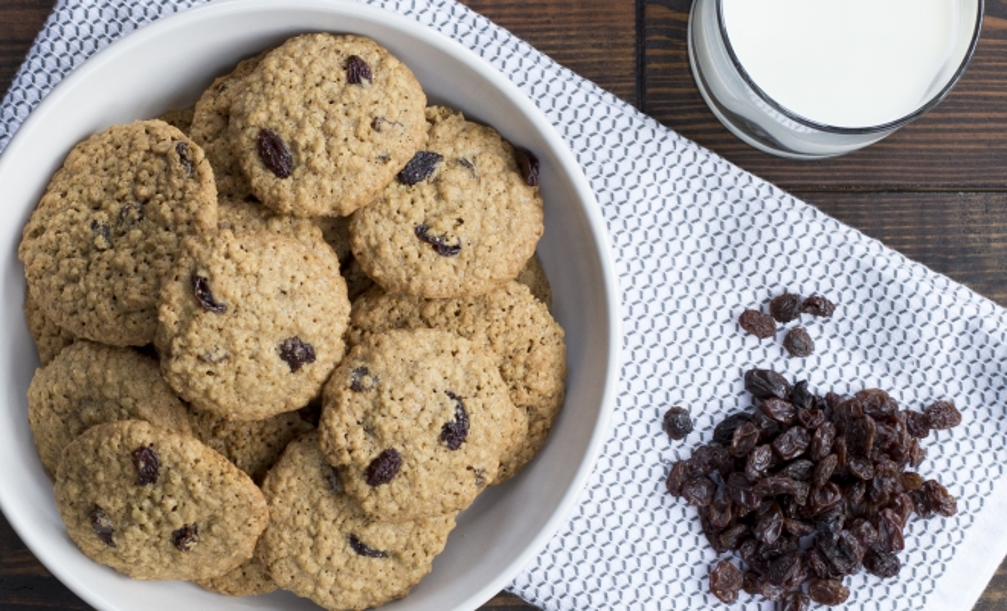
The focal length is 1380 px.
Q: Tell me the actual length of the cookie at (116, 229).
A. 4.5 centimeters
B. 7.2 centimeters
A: B
